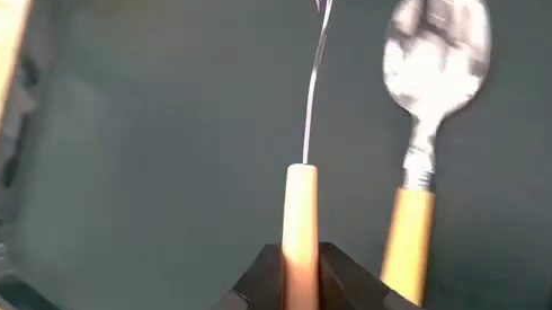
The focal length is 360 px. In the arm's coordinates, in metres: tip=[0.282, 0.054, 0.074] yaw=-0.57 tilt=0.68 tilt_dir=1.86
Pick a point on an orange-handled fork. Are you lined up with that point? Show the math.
Orange-handled fork: pixel (303, 218)
Spot straight below the gripper: (358, 244)
Gap right in the picture ≈ 0.009 m (as if seen from straight overhead; perspective puts the point's pixel left of the landing spot)
Gap up in the picture ≈ 0.012 m
Picture right, in the arm's axes = (cos(yaw), sin(yaw)) = (cos(-0.57), sin(-0.57)) = (0.842, -0.540)
Picture up, in the arm's axes = (-sin(yaw), cos(yaw)) = (0.540, 0.842)
Move = gap right · picture right + gap up · picture up = 0.009 · (0.842, -0.540) + 0.012 · (0.540, 0.842) = (0.014, 0.005) m
Goal = tip + move = (0.282, 0.054) + (0.014, 0.005) = (0.296, 0.059) m
Distance to move = √(0.014² + 0.005²) = 0.015 m
Lined up (within 0.02 m)? 0.015 < 0.02, so yes
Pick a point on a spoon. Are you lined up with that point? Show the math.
Spoon: pixel (432, 60)
Spot straight below the gripper: (358, 244)
Gap right in the picture ≈ 0.034 m
Gap up in the picture ≈ 0.080 m
Picture right, in the arm's axes = (cos(yaw), sin(yaw)) = (cos(-0.57), sin(-0.57)) = (0.842, -0.540)
Picture up, in the arm's axes = (-sin(yaw), cos(yaw)) = (0.540, 0.842)
Move = gap right · picture right + gap up · picture up = 0.034 · (0.842, -0.540) + 0.080 · (0.540, 0.842) = (0.072, 0.049) m
Goal = tip + move = (0.282, 0.054) + (0.072, 0.049) = (0.354, 0.103) m
Distance to move = √(0.072² + 0.049²) = 0.087 m
Lined up (within 0.02 m)? 0.087 ≥ 0.02, so no
